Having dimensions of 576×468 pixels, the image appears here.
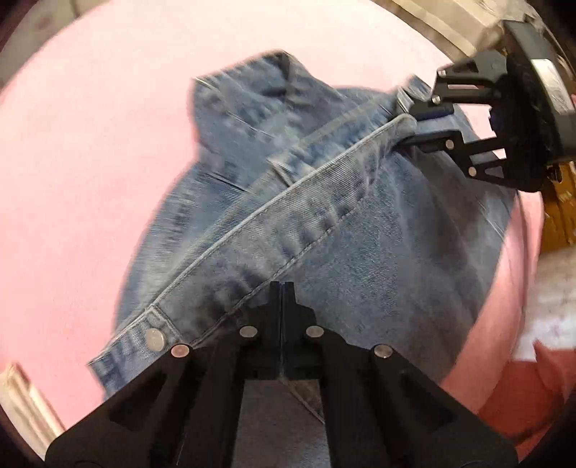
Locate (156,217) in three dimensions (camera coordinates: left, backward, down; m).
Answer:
(0.099, -0.149, -0.016)

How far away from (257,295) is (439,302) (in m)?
0.148

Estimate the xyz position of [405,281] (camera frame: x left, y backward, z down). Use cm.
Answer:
(-8.8, -14.3, 3.2)

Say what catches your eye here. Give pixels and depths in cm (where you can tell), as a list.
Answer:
- pink bed cover [90,162]
- blue denim jacket [360,252]: 14.2 cm
- salmon cloth [521,388]

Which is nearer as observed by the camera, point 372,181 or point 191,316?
point 191,316

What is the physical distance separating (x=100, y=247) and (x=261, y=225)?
0.455ft

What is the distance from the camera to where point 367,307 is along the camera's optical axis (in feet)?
0.439

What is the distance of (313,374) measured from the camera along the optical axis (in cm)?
6.5

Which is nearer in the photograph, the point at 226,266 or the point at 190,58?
the point at 226,266

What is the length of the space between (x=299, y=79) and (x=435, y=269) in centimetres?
22.5

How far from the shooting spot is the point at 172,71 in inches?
7.47

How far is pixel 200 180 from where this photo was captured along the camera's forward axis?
0.161m

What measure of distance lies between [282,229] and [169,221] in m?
0.088

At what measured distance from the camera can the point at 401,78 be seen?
0.278m

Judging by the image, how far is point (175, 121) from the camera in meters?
0.173

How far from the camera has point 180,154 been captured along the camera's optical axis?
6.55 inches

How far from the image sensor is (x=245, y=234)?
12.7 centimetres

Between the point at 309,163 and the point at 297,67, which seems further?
the point at 297,67
